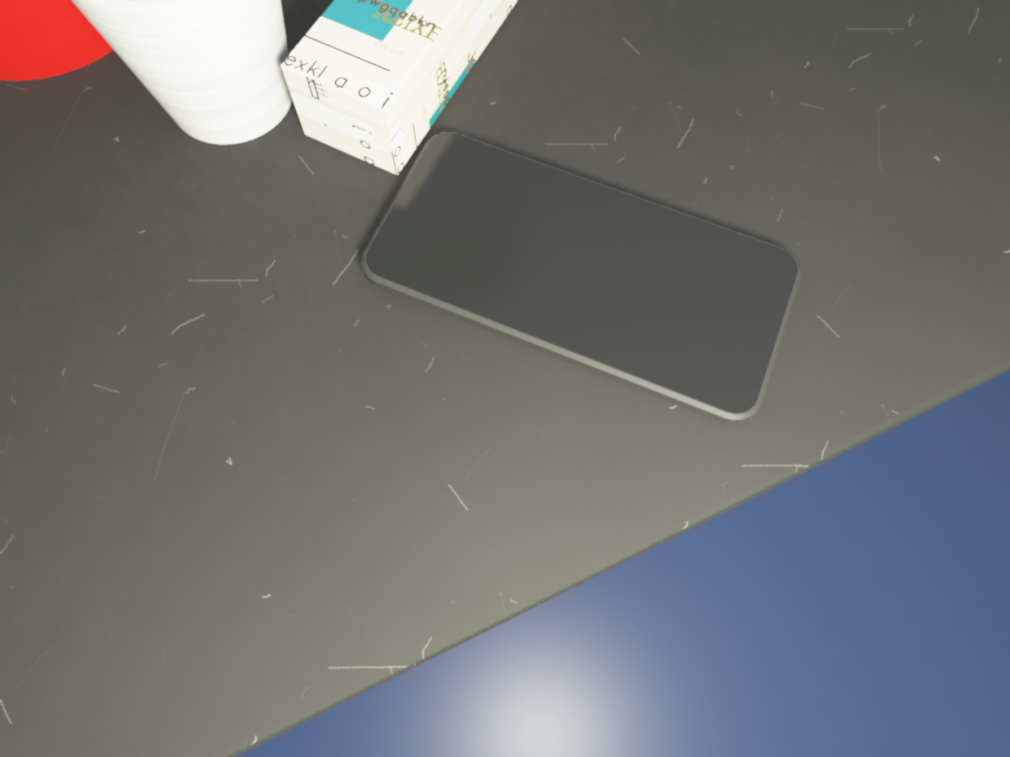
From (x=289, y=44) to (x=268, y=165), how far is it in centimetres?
6.7

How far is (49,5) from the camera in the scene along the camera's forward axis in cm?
30.0

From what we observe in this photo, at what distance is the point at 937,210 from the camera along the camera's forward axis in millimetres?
305

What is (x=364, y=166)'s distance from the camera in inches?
12.20

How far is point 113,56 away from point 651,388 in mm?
280

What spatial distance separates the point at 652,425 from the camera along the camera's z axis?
0.27 metres

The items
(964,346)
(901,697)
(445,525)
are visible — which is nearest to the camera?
(445,525)

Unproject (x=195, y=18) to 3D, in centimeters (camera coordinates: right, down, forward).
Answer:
(-10.3, -12.0, 24.5)

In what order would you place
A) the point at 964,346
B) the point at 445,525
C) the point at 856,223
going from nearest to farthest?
the point at 445,525 < the point at 964,346 < the point at 856,223

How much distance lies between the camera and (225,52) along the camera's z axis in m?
0.27

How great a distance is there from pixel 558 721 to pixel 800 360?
0.76 meters

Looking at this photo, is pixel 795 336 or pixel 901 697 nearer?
pixel 795 336

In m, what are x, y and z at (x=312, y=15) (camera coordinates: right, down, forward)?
(-0.089, -0.168, 0.341)

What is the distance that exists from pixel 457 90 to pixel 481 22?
0.097ft

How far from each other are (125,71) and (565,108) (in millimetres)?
196

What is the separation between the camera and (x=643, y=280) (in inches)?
11.09

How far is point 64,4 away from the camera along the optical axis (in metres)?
0.30

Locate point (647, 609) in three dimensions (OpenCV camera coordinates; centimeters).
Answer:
(18.5, 30.0, 95.5)

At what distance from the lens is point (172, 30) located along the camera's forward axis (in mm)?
247

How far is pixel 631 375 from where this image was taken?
10.52 inches

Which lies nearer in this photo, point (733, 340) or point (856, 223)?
point (733, 340)

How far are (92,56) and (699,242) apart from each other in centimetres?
27.8
